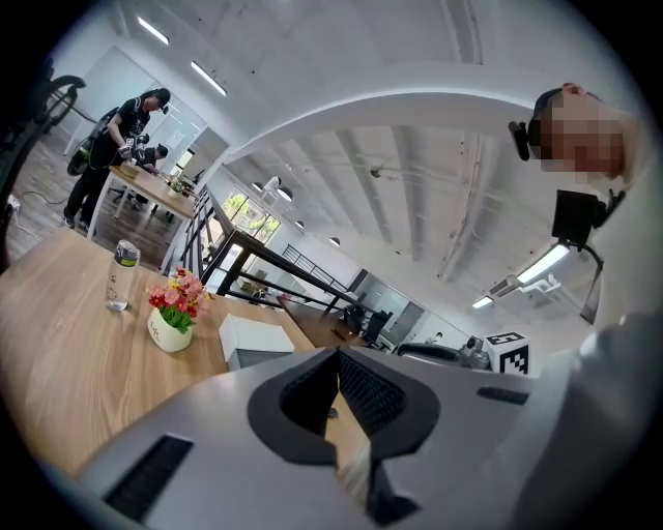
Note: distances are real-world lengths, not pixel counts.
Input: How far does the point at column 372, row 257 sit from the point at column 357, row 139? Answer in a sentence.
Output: The point at column 357, row 139 and the point at column 372, row 257 are 4.25 metres apart.
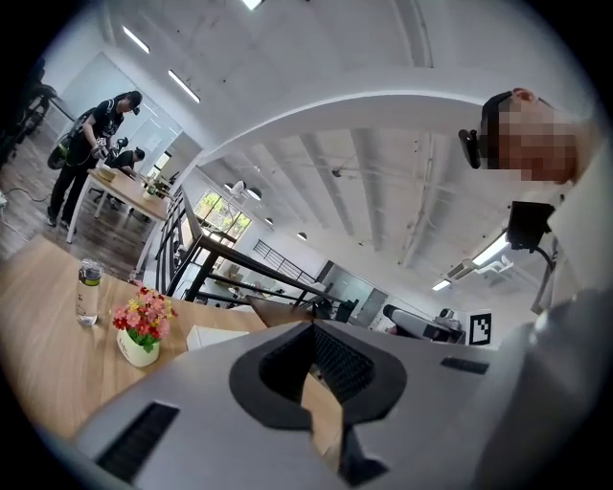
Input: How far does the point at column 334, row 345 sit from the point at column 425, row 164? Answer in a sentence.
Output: The point at column 425, row 164 and the point at column 334, row 345 are 2.55 metres apart.
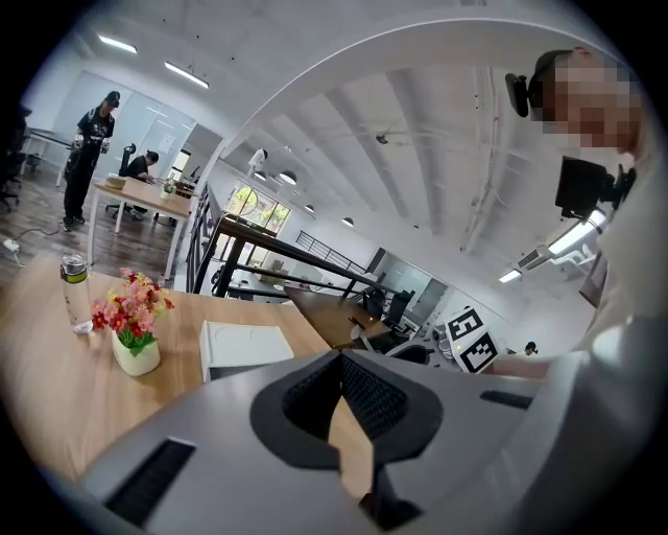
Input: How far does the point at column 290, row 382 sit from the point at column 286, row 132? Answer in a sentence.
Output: The point at column 286, row 132 and the point at column 290, row 382 are 5.35 metres apart.
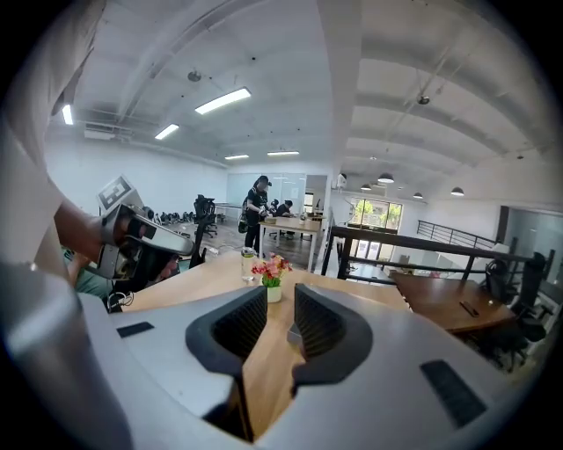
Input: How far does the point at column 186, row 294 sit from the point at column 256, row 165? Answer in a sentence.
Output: The point at column 256, row 165 and the point at column 186, row 294 are 5.93 metres apart.
